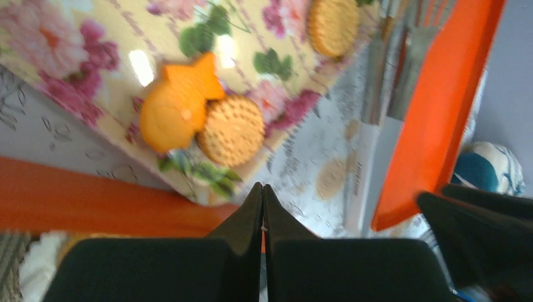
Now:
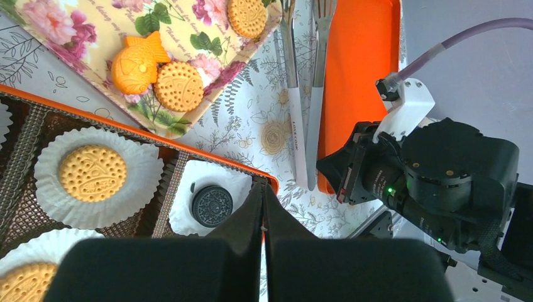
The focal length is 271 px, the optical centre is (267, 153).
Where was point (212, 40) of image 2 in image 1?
[281, 60]
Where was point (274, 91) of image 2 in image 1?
[343, 123]
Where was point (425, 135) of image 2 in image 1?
moved
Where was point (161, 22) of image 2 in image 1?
[217, 35]
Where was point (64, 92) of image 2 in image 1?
[67, 148]
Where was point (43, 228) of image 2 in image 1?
out of view
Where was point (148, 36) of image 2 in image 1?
[198, 62]
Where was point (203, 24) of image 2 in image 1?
[273, 38]
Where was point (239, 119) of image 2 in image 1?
[297, 162]
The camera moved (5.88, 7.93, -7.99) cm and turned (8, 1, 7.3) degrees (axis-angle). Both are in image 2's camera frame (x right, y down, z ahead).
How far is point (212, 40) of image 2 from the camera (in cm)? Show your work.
Same point in image 1: (281, 60)
Lens distortion: small
With the camera's turn undone = (281, 60) rotated by (-8, -1, -7.3) degrees = (267, 100)
Parallax in y = 100 - 40 = 60 px
Pixels from centre = 100 - 153 = -53 px
Depth = (focal length × move down - pixels from centre × move ahead) / parallax = (271 × 7.93 - (-53) × (-7.99)) / 60 = (2149.03 - 423.47) / 60 = 1725.56 / 60 = 28.8 cm
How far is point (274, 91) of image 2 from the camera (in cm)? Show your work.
Same point in image 1: (343, 123)
Lens distortion: small
With the camera's turn undone = (343, 123) rotated by (-8, -1, -7.3) degrees = (335, 152)
Parallax in x = 335 - 274 = 61 px
Pixels from centre = 335 - 267 = 68 px
Depth = (focal length × move right - pixels from centre × move ahead) / parallax = (271 × 5.88 - 68 × (-7.99)) / 61 = (1593.48 - (-543.32)) / 61 = 2136.8 / 61 = 35.0 cm
